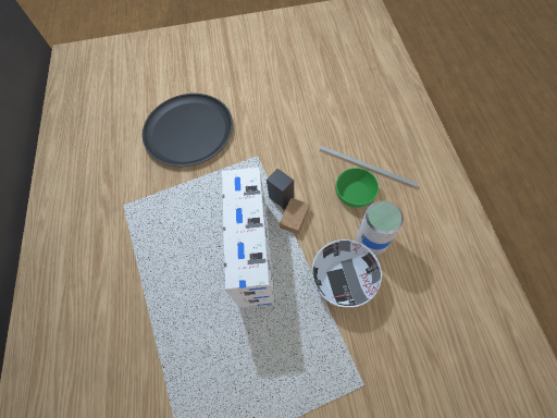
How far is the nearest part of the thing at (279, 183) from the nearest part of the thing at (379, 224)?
16 cm
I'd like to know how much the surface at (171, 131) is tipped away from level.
0°
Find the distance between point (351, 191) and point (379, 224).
18 cm
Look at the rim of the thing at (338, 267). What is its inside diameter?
12 cm
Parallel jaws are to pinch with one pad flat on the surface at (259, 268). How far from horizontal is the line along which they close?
90°
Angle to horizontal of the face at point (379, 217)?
0°
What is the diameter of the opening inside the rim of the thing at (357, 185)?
9 cm
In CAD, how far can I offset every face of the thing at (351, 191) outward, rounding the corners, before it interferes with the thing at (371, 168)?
3 cm
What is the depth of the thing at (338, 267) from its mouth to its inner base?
5 cm
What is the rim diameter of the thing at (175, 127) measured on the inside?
21 cm
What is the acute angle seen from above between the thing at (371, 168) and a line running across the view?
28°
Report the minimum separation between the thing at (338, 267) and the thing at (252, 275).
8 cm
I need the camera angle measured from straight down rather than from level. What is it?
26°
